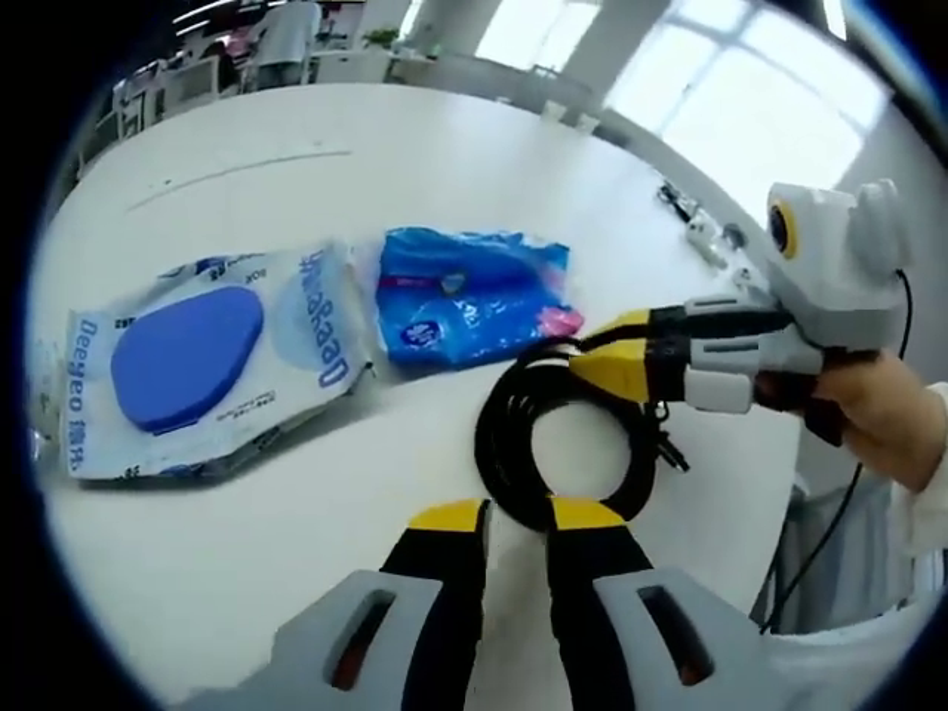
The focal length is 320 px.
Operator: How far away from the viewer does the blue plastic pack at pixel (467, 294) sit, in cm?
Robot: Looks like 17.9 cm.
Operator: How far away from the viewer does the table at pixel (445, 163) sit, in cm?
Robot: Looks like 30.3 cm.
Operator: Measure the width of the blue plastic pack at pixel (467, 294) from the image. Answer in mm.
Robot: It measures about 73 mm.
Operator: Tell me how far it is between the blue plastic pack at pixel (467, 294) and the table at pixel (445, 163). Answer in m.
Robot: Close to 0.232 m.
